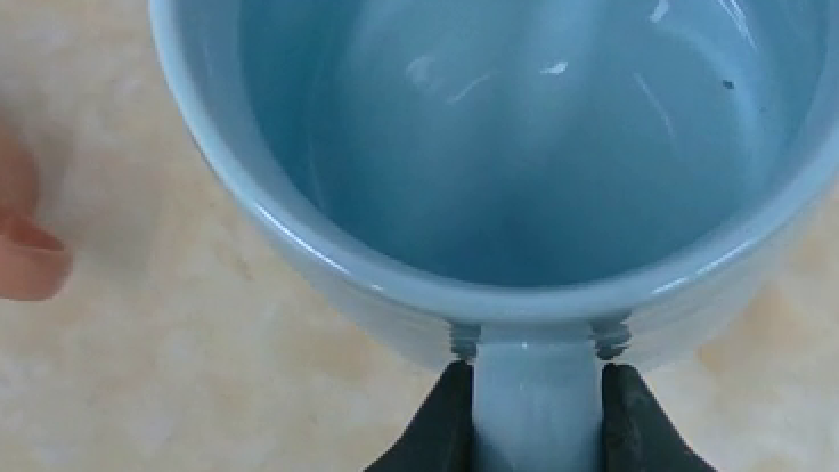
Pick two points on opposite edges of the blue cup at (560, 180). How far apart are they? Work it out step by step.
True span ≈ 6.9 cm
Edges: (224, 180), (833, 180)
Apparent span = 833 − 224 = 609 px
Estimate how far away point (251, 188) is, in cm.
11.3
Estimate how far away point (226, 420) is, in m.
0.279
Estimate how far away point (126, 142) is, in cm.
28.7
